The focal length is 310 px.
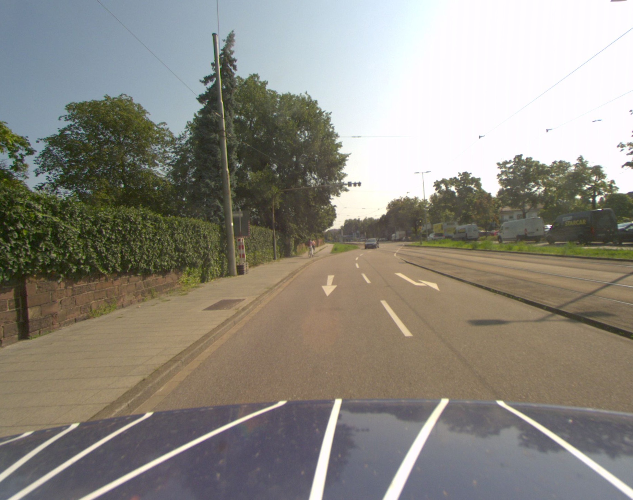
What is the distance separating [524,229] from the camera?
30.0 meters

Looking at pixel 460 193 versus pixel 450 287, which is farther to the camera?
pixel 460 193

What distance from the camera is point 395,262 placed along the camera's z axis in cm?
1750

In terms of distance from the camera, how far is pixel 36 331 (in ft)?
18.7

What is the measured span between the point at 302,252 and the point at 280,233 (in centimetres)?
872

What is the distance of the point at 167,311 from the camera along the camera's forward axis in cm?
799

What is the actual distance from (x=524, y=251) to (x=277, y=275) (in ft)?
46.5

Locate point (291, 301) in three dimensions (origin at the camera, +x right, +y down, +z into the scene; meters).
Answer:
(-0.64, 1.41, 8.87)

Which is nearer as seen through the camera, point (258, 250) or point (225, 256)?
point (225, 256)

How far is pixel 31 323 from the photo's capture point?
5.60m

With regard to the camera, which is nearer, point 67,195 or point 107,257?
point 107,257

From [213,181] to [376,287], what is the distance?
13.1 metres

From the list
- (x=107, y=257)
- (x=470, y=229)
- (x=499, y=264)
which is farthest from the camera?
(x=470, y=229)

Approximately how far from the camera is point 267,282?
1245cm

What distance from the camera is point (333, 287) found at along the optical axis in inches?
405

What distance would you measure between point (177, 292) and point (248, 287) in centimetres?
222

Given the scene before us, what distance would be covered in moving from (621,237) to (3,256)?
2940 centimetres

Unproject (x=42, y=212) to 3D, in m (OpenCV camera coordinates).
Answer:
(-4.52, -0.63, 5.59)

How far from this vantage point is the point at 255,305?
317 inches

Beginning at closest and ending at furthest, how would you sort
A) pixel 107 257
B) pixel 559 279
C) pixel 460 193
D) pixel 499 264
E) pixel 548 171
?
pixel 107 257
pixel 559 279
pixel 499 264
pixel 548 171
pixel 460 193

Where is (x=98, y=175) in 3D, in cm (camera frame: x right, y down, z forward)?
(-1288, -445, 1969)

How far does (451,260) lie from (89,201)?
21.1 metres

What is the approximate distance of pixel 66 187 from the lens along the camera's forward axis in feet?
65.9
